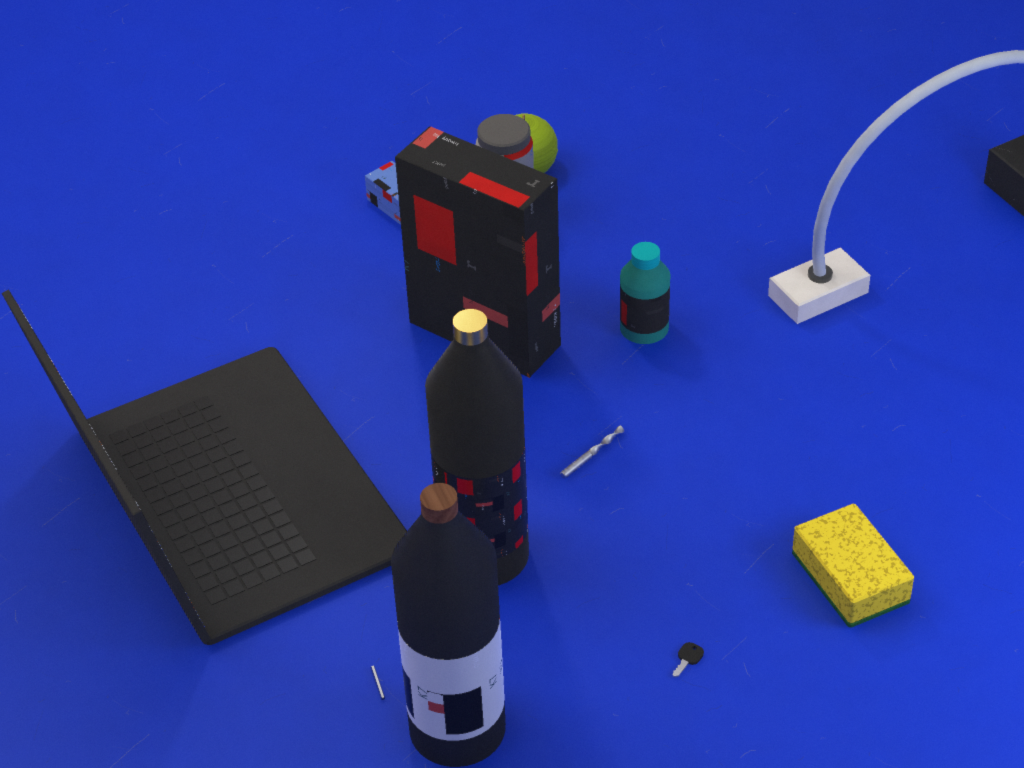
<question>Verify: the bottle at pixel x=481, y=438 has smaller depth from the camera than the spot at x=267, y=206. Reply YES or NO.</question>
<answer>YES</answer>
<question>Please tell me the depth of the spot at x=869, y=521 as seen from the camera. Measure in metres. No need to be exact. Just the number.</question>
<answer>2.0</answer>
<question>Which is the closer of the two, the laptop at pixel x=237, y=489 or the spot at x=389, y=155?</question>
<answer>laptop at pixel x=237, y=489</answer>
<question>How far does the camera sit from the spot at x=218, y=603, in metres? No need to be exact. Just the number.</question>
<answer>2.0</answer>
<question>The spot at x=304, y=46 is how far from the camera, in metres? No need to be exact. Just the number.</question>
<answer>2.7</answer>
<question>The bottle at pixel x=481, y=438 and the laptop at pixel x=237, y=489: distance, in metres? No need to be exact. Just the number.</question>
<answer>0.3</answer>
